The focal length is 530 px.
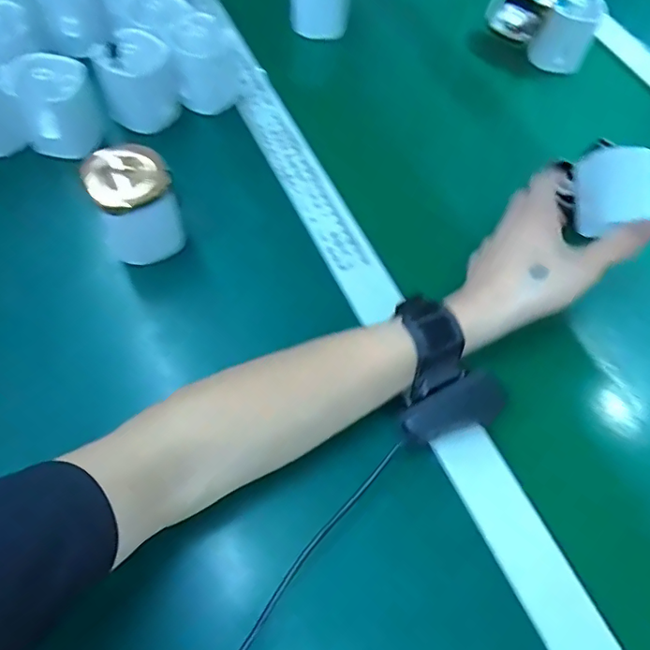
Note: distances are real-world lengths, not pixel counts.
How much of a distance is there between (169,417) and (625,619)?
395 mm

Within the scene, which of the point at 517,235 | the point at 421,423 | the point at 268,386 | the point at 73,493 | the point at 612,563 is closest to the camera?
the point at 73,493

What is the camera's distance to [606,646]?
33.9cm

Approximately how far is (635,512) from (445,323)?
10.30 inches

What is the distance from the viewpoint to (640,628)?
16.36 inches

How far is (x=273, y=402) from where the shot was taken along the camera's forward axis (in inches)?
12.09

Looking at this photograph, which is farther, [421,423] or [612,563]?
[612,563]

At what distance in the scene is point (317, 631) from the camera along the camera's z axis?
0.349 metres

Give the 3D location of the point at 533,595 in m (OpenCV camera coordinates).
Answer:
(0.138, 0.179, 0.350)

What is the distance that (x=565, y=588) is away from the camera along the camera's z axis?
0.354 meters

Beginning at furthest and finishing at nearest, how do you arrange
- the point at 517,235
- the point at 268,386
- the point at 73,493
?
the point at 517,235 > the point at 268,386 > the point at 73,493

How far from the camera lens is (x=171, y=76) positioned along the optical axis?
46.3cm

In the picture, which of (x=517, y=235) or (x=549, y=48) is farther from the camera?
(x=549, y=48)

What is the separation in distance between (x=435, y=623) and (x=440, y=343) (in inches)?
7.46

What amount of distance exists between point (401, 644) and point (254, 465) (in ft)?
0.548

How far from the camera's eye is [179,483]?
27.7 cm

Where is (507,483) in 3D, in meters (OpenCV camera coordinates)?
(0.126, 0.110, 0.366)

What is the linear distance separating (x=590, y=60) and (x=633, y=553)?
1.684 feet

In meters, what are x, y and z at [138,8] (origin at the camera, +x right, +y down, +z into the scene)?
(-0.173, -0.293, 0.492)

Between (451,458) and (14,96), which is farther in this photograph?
(14,96)

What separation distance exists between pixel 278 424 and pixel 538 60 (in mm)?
523

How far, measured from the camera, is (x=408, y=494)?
36.1 cm

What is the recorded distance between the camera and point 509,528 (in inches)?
14.23
